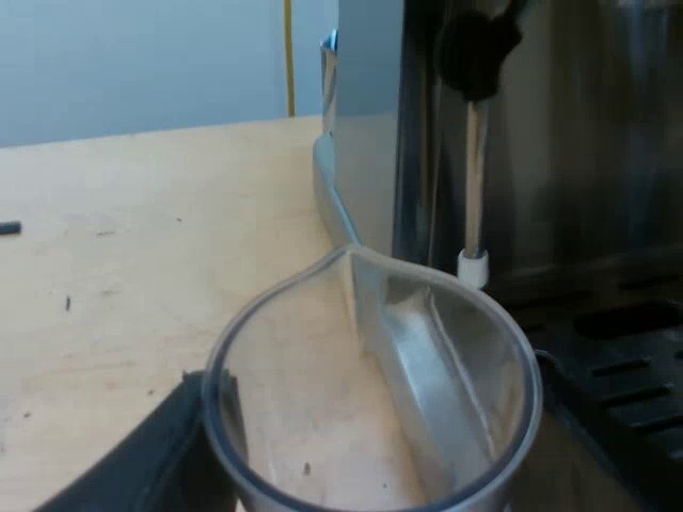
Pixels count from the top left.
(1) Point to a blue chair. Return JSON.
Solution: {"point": null}
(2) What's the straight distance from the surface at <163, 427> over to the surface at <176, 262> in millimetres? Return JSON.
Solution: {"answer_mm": 341}
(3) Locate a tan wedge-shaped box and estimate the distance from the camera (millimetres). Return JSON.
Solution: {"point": null, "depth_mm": null}
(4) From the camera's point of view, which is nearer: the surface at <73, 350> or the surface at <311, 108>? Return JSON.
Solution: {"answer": "surface at <73, 350>"}
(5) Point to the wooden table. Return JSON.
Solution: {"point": [139, 245]}
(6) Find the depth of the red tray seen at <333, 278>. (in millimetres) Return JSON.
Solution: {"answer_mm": null}
